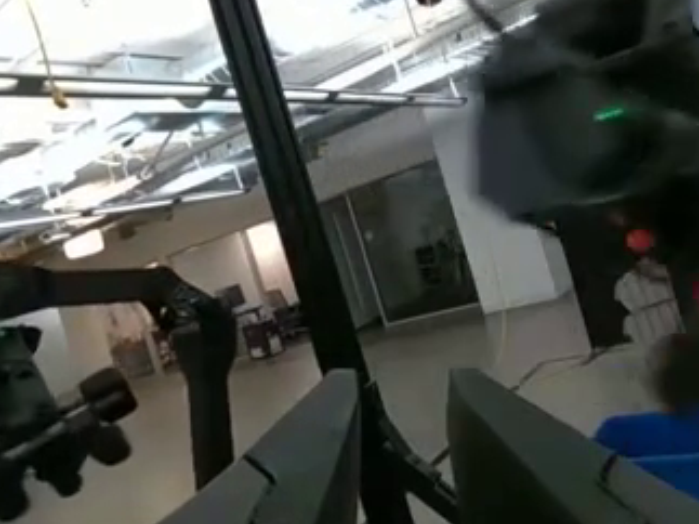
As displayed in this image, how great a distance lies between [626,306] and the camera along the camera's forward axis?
104.16 inches

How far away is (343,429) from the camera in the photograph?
8.2 centimetres

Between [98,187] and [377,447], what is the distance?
5069 mm

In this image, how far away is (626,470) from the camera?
7.0cm

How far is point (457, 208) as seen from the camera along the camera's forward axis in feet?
18.54

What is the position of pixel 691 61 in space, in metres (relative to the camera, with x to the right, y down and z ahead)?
(0.156, -0.091, 0.325)

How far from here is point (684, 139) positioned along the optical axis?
314 mm

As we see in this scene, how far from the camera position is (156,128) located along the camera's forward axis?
5312 millimetres

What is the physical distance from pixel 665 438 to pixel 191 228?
12.707 feet

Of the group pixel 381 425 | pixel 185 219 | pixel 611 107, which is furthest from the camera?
pixel 185 219

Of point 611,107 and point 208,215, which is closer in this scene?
point 611,107

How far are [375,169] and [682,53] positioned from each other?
5.33 m

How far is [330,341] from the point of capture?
655 mm

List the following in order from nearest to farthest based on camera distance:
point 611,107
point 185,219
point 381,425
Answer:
point 611,107
point 381,425
point 185,219

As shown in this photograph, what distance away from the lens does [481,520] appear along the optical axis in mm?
87

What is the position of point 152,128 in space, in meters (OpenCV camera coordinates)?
(-1.496, -1.007, 5.304)

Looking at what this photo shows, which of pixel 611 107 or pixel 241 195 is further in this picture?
pixel 241 195

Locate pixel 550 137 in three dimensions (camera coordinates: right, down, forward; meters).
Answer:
(0.084, -0.052, 0.296)

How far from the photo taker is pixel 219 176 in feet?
17.61

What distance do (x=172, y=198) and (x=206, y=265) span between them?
0.58m

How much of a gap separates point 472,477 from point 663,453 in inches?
101.03

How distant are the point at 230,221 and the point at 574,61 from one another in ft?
17.02

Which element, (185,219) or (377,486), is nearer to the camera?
(377,486)
